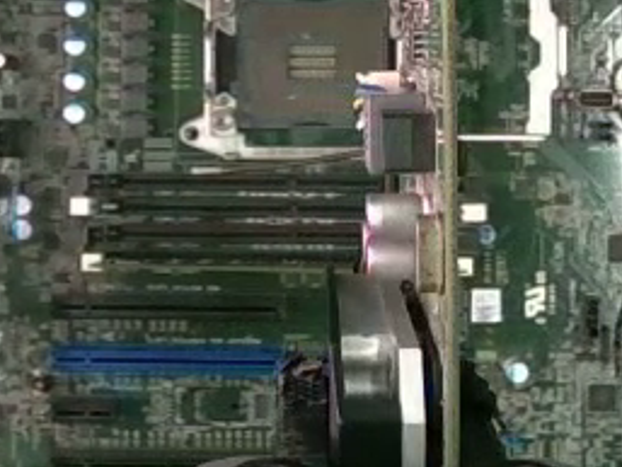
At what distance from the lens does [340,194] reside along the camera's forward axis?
0.371 metres

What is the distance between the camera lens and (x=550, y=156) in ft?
1.205

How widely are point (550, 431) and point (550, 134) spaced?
124mm

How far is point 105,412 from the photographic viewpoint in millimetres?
384

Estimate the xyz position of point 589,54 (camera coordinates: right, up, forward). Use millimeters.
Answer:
(108, 69, 361)

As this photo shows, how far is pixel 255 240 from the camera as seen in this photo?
0.375 metres

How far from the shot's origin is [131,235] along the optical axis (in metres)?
0.376

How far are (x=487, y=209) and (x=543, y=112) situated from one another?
0.192 feet

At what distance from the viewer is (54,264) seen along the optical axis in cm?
38.2

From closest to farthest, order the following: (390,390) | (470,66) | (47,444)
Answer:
1. (390,390)
2. (470,66)
3. (47,444)

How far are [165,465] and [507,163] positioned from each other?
178 mm

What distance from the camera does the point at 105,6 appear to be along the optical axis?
370 millimetres

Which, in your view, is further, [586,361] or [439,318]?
[586,361]

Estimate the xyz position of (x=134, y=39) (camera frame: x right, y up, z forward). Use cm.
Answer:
(-6.9, 7.6, 36.8)

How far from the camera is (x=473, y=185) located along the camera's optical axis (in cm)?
36.9

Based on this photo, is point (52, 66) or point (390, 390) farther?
point (52, 66)

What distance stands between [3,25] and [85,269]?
104 millimetres
